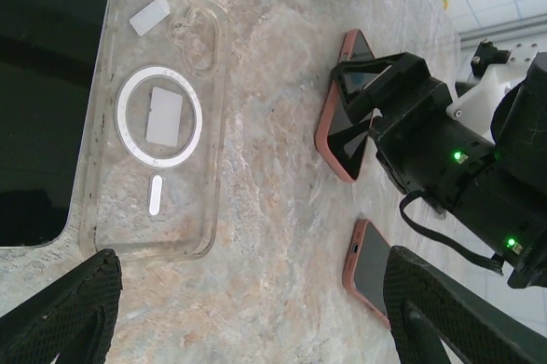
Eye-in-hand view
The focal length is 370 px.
To put the pink phone case seen at (362,224) dead centre, is aiming the camera a bit more to the left the correct fix?
[A] no [B] yes

[A] no

Would the test x > width / 2 evaluate to true for the bare phone seen at (367,256)?
[A] yes [B] no

[A] yes

To keep the bare phone seen at (367,256) in the shot while discarding one half, right or left, which half goes?
[A] right [B] left

[B] left

